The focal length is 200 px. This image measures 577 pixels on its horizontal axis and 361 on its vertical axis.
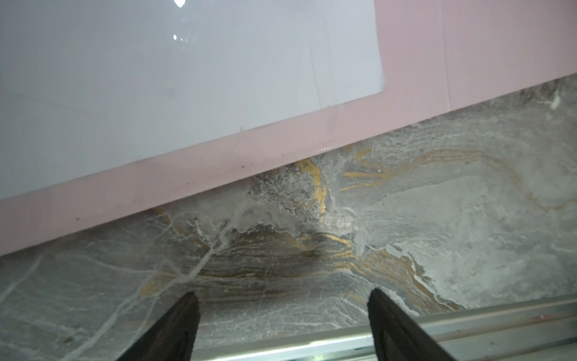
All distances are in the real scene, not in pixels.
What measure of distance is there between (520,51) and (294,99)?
0.135 meters

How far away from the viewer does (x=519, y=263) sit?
153mm

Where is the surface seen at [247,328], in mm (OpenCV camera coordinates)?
(-20, 76, 116)

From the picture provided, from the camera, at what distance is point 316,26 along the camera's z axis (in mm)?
93

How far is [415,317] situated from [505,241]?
0.276 ft

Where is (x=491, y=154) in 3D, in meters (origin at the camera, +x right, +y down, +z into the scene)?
(0.134, -0.019, 0.130)

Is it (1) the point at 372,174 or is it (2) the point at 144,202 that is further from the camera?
(1) the point at 372,174

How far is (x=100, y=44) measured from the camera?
78 mm

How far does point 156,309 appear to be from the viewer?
104 millimetres

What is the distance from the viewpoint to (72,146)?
83 mm

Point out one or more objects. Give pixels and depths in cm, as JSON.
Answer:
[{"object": "tabletop", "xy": [437, 219], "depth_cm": 13.0}]

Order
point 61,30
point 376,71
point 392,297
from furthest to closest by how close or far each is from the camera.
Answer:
point 392,297
point 376,71
point 61,30

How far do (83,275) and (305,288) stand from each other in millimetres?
110

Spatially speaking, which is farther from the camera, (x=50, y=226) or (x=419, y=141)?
(x=419, y=141)

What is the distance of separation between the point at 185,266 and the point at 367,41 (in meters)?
0.138

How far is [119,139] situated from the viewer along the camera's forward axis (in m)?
0.085

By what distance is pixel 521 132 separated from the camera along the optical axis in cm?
13.1

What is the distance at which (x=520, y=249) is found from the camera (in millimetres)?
151
